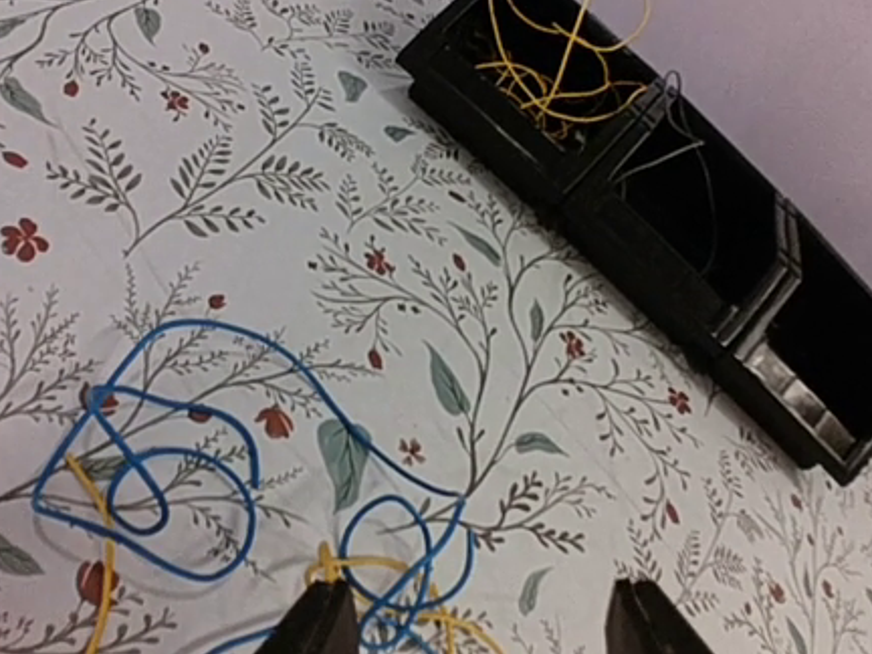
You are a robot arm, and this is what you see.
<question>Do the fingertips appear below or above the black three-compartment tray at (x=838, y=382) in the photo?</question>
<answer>below</answer>
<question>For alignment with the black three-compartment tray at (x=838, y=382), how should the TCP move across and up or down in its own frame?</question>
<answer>right: 247 mm, down: 173 mm</answer>
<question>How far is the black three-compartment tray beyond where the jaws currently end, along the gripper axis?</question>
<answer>290 mm</answer>
